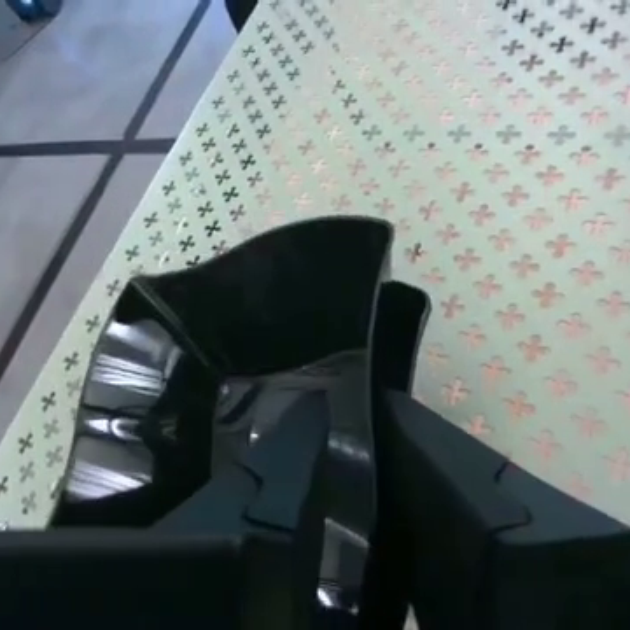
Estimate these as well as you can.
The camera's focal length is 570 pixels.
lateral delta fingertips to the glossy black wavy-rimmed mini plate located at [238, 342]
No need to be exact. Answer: I'd say 3 cm to the left.
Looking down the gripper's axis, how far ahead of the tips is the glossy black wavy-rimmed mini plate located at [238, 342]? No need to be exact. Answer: About 4 cm, forward only.
